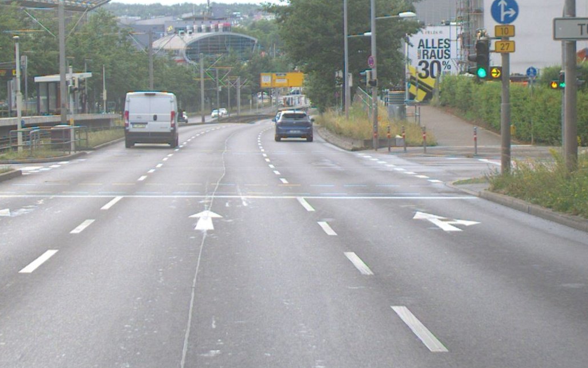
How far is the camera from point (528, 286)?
17.1 m

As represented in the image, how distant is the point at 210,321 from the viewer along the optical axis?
14.1 m

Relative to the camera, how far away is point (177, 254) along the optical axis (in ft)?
66.9

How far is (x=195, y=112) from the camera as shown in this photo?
254 ft

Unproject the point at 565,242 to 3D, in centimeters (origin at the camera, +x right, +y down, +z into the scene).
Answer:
(310, 66, 2251)

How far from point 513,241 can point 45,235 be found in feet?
17.7

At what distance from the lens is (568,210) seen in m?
27.8

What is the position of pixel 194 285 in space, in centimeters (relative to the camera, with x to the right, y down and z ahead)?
(-86, 86, 1684)

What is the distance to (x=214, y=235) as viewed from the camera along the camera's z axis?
23.3 meters

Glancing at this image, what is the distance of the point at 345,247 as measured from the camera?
70.6 feet

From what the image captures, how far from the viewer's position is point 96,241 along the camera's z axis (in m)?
22.0

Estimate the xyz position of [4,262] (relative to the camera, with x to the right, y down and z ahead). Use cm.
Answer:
(-282, 75, 1907)

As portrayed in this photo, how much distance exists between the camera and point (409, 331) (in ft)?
45.1
